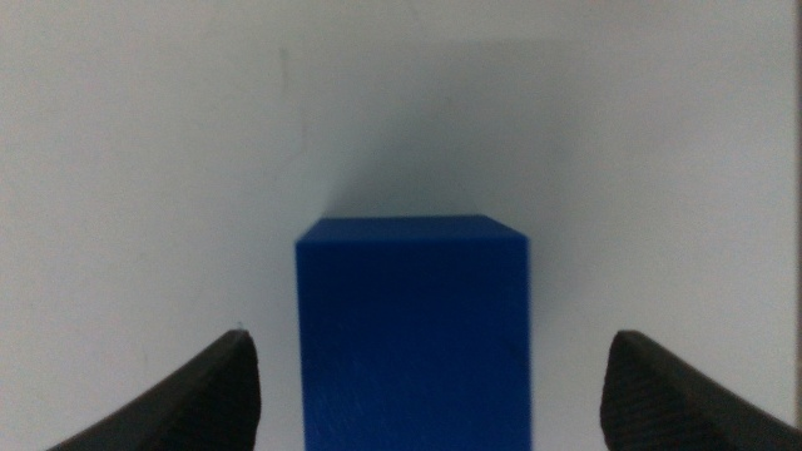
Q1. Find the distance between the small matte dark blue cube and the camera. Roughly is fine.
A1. 0.11 metres

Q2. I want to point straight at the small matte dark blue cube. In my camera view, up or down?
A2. up

